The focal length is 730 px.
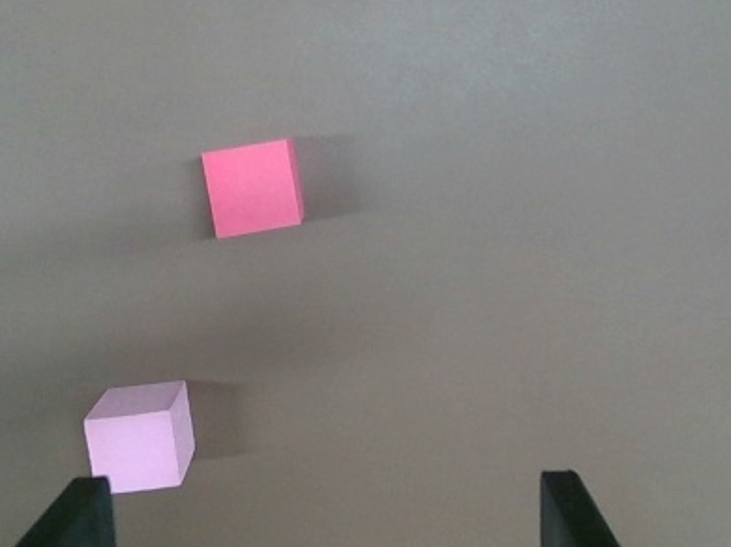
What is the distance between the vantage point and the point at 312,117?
0.544 metres

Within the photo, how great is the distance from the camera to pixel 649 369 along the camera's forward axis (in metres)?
0.594

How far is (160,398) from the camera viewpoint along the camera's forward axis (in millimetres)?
558

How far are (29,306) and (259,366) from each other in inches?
7.31

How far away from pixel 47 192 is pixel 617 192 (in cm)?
44.0

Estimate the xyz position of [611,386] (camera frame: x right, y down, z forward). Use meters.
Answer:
(0.202, 0.092, 0.597)

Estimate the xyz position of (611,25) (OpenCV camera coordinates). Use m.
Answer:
(0.186, -0.188, 0.531)

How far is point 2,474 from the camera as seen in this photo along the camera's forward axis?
60.4cm

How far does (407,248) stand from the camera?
568 mm

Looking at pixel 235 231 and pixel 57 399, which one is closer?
pixel 235 231

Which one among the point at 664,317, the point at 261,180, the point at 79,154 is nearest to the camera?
the point at 261,180

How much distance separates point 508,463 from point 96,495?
0.509 m

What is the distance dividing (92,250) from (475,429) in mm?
337

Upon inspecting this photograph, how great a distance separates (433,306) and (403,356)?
48mm

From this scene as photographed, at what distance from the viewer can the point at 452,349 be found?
58.8 centimetres

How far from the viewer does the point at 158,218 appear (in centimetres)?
55.9

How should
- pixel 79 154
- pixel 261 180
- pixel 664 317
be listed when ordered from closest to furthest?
pixel 261 180, pixel 79 154, pixel 664 317

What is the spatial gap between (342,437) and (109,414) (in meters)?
0.182

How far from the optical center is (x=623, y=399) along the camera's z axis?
600 mm

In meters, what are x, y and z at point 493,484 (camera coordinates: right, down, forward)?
(0.107, 0.174, 0.614)

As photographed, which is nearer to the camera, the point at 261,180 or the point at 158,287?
the point at 261,180

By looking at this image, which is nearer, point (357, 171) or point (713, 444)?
point (357, 171)

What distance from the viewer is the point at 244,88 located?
0.538m
